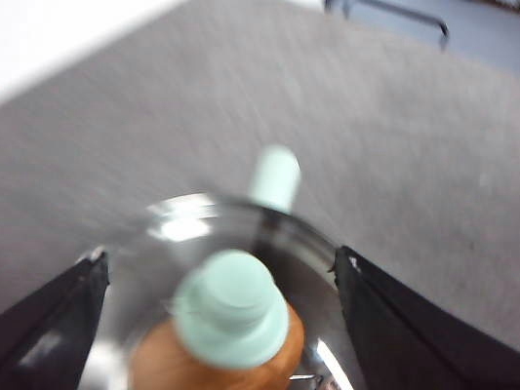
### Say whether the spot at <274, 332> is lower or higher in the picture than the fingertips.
Lower.

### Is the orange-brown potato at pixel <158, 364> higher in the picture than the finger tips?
No.

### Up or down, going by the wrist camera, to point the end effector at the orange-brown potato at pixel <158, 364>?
down

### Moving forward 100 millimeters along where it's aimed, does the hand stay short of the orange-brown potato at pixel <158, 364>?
No.

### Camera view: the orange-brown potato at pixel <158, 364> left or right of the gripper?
left

